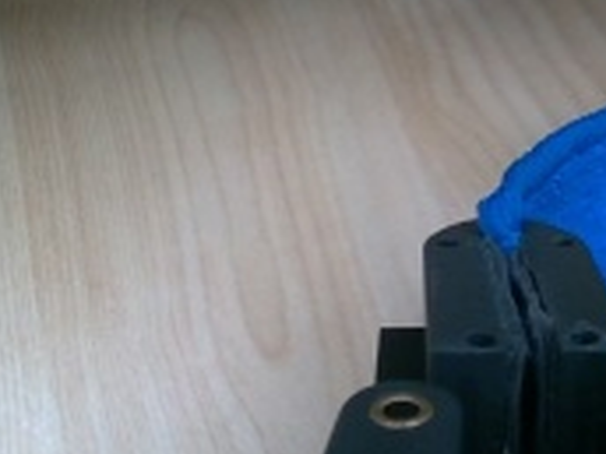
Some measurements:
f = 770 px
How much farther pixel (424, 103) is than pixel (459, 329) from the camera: 12.0 centimeters.
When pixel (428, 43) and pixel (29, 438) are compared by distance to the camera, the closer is pixel (29, 438).
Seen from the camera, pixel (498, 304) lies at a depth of 8.8 centimeters.
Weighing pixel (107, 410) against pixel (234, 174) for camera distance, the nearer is pixel (107, 410).
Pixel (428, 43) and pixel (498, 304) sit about 14.1 centimeters from each other.
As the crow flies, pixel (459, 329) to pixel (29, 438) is 10.5 centimeters.
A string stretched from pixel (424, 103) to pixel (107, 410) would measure 10.8 centimeters.
